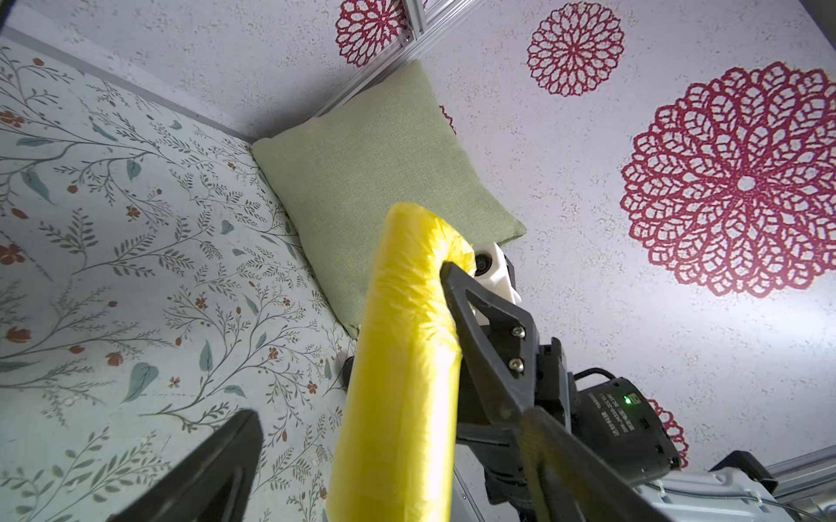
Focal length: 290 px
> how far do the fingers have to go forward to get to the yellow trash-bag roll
around 16mm
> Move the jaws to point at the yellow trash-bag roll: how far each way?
right: 3mm and up: 10mm
